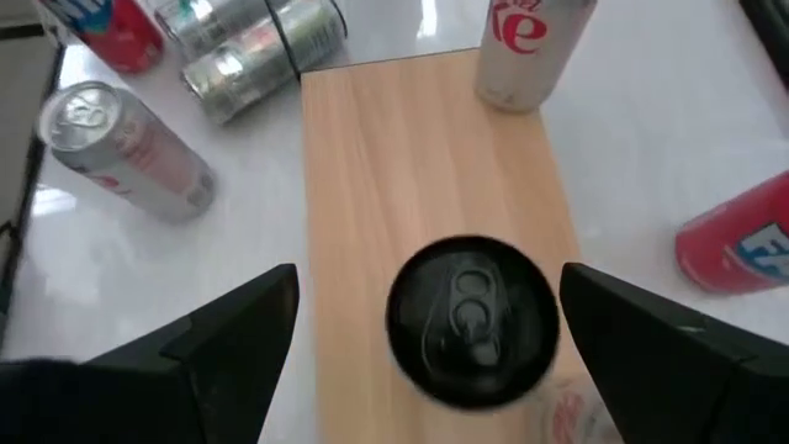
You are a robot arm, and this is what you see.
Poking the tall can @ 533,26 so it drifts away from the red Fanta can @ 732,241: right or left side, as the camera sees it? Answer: right
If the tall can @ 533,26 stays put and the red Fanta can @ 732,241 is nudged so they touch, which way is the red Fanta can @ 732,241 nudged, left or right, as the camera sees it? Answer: left
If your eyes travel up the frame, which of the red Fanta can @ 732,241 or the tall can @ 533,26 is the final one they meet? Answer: the tall can
